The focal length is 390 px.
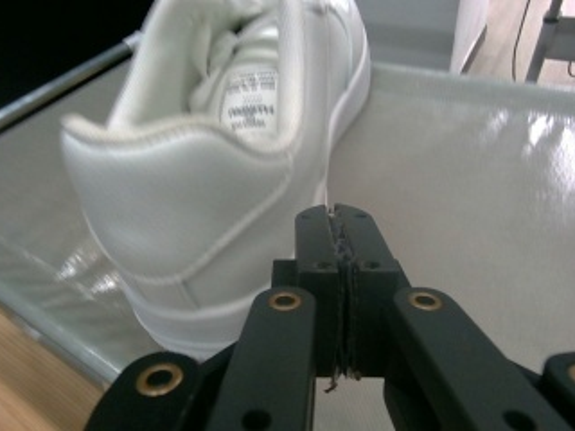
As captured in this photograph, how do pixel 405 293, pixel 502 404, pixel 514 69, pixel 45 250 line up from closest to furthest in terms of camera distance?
pixel 502 404 < pixel 405 293 < pixel 45 250 < pixel 514 69

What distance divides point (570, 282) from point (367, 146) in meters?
0.127

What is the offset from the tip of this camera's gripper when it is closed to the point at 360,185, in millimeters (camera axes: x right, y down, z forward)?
(29, -23, 105)

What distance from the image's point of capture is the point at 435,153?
0.221 meters

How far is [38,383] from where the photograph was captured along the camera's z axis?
35.8cm

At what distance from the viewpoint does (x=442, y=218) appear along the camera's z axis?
189 mm

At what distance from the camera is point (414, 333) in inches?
2.45

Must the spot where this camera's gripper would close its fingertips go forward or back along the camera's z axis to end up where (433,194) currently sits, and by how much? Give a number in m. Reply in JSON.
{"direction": "forward", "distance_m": 0.089}

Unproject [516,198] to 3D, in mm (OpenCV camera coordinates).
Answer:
(113, -8, 189)

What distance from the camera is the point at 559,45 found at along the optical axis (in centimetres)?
129.7

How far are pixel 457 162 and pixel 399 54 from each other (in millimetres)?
1530

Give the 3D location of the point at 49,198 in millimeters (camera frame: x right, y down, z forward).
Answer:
(-147, -11, 243)

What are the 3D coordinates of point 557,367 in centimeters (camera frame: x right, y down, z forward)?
(4.0, 2.2, 5.6)

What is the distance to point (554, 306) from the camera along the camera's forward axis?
5.80 inches

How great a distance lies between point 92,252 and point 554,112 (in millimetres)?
273

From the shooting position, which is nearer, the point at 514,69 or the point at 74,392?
the point at 74,392

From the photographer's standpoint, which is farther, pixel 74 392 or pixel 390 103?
pixel 74 392

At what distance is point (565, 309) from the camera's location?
0.146 m

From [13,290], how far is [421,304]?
7.57 inches

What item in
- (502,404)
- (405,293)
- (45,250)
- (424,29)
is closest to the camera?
(502,404)

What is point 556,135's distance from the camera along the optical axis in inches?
8.42

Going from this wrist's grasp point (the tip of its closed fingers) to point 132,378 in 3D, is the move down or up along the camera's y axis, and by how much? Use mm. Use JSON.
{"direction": "down", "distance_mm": 17}

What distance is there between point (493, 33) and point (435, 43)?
2.903ft

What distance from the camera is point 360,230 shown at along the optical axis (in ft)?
0.322

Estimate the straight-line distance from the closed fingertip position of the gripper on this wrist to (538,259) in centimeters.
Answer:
10.9

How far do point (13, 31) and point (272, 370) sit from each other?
0.896 meters

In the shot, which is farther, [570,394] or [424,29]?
[424,29]
